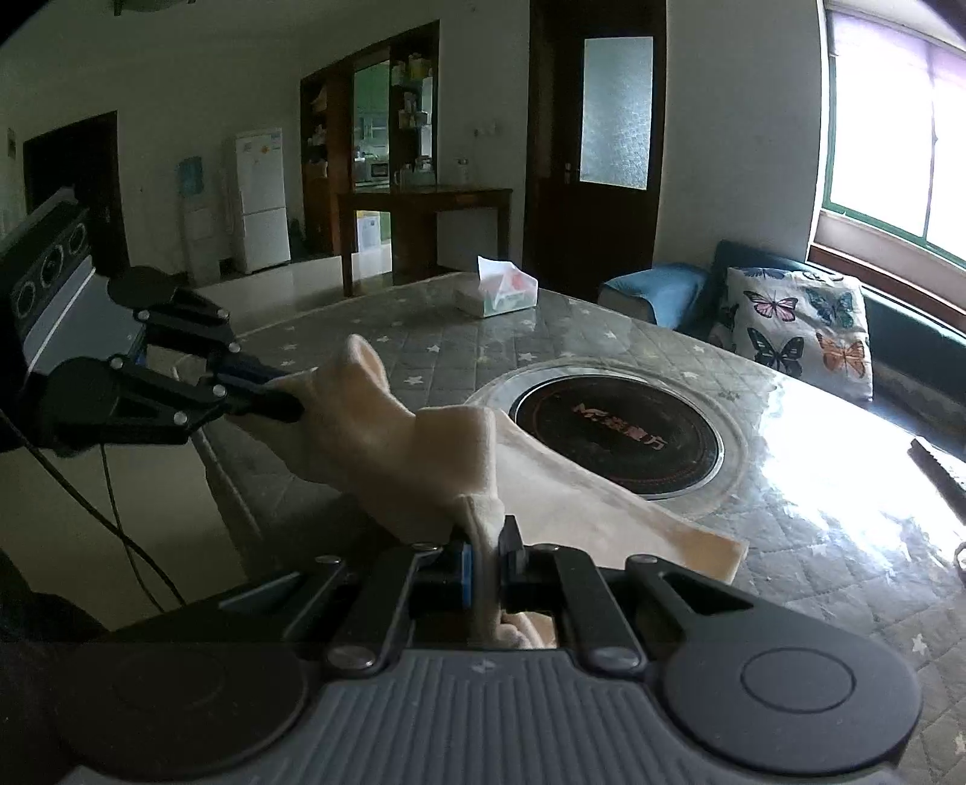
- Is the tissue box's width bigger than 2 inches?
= yes
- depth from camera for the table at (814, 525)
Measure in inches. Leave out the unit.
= 13.2
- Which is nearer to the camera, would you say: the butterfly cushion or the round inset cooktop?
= round inset cooktop
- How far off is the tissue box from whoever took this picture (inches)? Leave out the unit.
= 28.9
